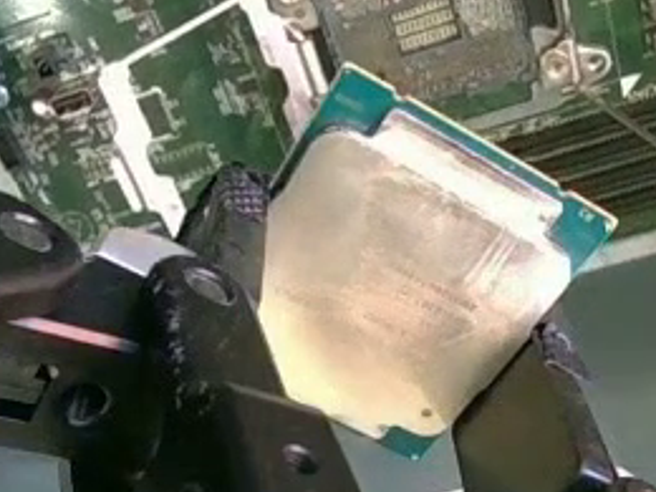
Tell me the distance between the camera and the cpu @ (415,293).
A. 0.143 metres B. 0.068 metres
A

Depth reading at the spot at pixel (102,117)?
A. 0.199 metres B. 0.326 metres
B

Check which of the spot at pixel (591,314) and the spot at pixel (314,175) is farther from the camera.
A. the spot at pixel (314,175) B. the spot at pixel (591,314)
B

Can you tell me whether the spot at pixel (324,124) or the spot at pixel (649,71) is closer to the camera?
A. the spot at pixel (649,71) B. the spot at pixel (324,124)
B

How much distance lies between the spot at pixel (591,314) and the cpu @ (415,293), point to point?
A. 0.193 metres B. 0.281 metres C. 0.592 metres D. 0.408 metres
A

